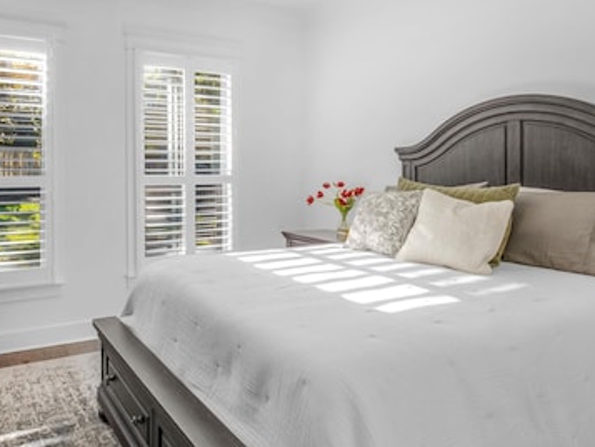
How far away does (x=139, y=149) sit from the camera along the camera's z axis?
395 cm

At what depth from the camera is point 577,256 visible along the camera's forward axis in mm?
2569

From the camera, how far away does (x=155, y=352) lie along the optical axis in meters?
2.22

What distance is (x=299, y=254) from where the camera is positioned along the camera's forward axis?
299cm

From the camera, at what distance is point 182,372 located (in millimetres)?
2002

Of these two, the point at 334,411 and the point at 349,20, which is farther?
the point at 349,20

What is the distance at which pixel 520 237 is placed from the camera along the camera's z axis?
9.09ft

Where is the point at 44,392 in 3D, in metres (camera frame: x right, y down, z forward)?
(-1.46, 0.97, 2.86)

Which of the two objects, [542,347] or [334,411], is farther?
[542,347]

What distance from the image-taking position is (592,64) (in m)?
3.03

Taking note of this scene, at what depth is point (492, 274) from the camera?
2528mm

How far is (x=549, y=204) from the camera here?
9.05 ft

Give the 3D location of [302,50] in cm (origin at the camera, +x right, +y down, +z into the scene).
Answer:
(4, -168, 493)

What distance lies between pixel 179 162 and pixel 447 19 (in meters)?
2.30

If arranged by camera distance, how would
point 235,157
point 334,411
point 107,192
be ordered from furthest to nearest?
1. point 235,157
2. point 107,192
3. point 334,411

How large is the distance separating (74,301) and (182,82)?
77.2 inches

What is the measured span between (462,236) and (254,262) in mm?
1006

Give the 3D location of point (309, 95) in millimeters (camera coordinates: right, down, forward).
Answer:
(97, -1233, 4928)

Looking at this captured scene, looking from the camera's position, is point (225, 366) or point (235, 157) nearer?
point (225, 366)

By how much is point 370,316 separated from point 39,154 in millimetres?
2827

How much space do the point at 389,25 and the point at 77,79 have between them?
2.49m

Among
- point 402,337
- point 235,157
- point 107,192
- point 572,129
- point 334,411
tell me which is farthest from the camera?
point 235,157

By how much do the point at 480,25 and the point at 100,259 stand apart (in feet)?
10.4
